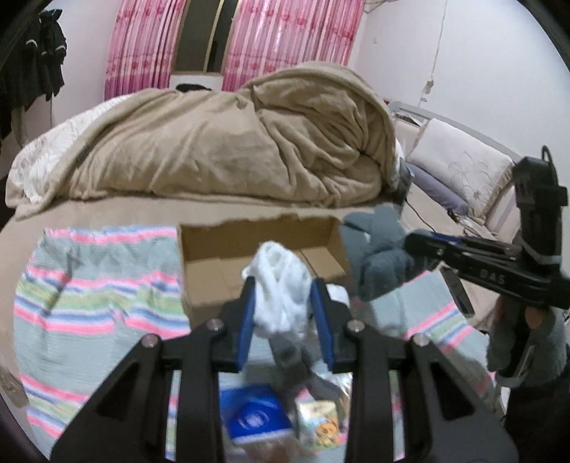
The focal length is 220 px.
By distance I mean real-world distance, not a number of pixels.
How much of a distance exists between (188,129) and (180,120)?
0.09 metres

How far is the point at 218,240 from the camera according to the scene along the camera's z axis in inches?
11.61

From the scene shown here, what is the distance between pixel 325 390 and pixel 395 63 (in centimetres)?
273.7

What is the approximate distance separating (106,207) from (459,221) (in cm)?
133.6

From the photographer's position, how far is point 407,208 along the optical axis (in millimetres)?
773

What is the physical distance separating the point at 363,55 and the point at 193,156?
9.956 ft

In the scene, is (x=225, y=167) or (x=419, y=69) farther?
(x=419, y=69)

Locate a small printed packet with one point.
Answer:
(316, 420)

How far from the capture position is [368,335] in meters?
0.07

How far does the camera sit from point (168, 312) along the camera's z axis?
0.751 ft

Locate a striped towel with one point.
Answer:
(89, 285)

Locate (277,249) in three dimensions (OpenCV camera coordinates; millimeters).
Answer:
(-4, 11, 130)

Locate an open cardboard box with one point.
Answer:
(245, 260)

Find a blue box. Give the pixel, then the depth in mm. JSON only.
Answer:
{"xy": [253, 417], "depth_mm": 135}

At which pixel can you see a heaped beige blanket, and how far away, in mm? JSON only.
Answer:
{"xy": [232, 142], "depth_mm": 458}

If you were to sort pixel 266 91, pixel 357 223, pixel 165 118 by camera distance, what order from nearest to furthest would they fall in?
pixel 357 223 < pixel 165 118 < pixel 266 91

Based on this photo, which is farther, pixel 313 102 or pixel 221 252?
pixel 313 102

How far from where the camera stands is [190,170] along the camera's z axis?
0.43 meters

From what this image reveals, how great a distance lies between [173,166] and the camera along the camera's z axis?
418 millimetres

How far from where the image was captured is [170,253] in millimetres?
293

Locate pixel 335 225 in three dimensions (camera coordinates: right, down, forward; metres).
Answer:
(0.089, -0.009, 0.371)

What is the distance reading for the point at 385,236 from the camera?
0.20 m
